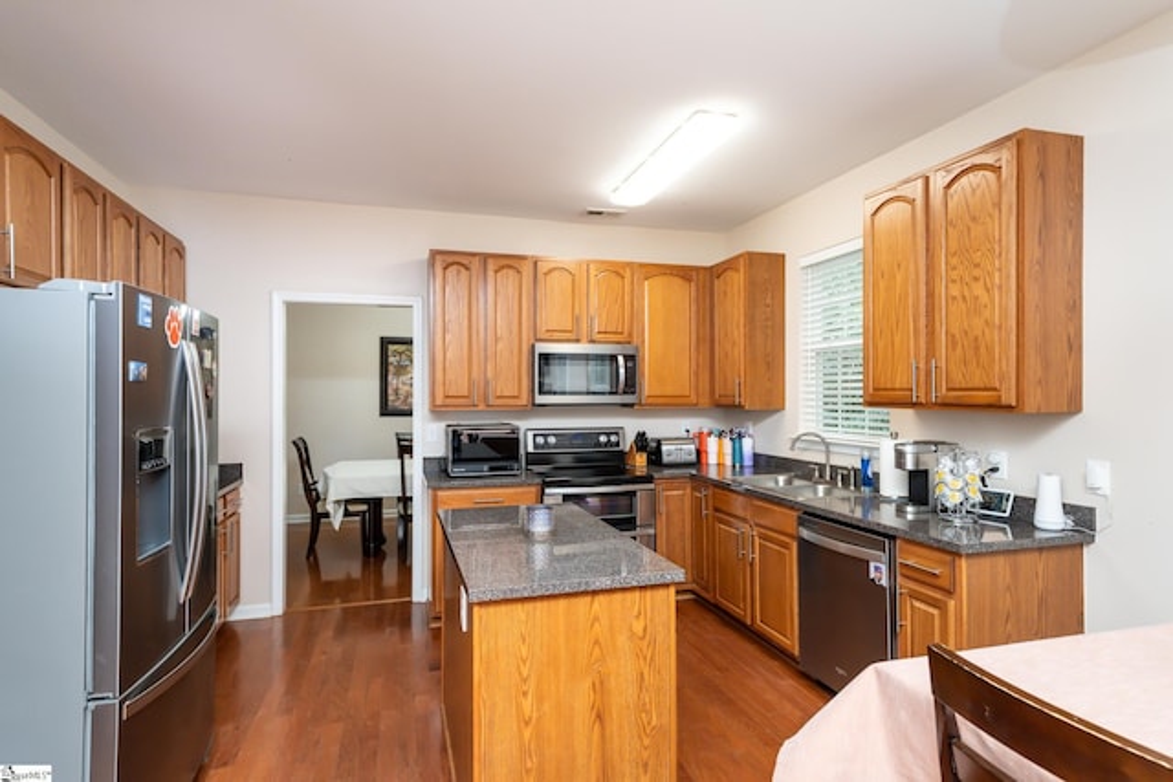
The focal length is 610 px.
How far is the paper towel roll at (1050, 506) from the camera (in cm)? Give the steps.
Edges: (1050, 473), (1050, 531)
Physical size ≈ 22.2 cm
Size in the image = 531 - 473 = 58 px
Distance = focal length * physical size / size in the image = 610 * 22.2 / 58 = 233.5 cm
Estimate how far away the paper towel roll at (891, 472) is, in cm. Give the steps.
Edges: (892, 438), (893, 499)
Physical size ≈ 29.7 cm
Size in the image = sqrt((893 - 892)^2 + (499 - 438)^2) = 61 px
Distance = focal length * physical size / size in the image = 610 * 29.7 / 61 = 297.0 cm
